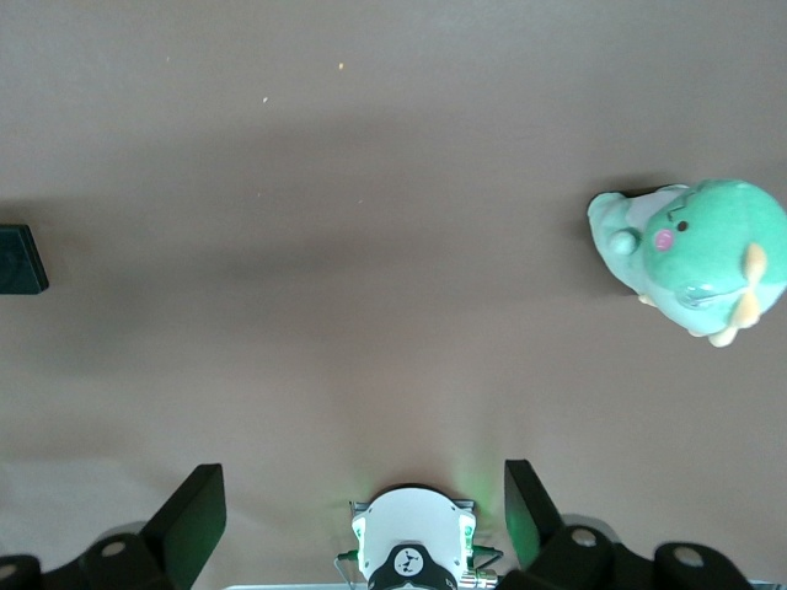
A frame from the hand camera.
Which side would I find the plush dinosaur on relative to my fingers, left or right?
Right.

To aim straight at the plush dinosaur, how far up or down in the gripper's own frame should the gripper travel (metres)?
0.071m up.

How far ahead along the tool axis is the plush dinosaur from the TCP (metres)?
0.193m.

